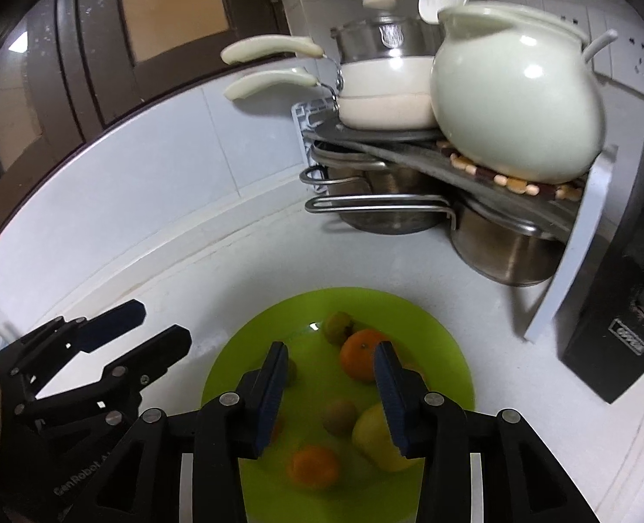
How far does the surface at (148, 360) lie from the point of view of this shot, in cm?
10.0 centimeters
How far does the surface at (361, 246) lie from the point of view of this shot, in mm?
342 millimeters
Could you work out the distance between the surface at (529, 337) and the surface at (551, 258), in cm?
9.7 centimeters
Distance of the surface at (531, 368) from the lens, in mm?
167 millimeters
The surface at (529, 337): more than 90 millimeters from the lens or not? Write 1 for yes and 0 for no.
1
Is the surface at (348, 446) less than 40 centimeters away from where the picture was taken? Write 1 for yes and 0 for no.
1
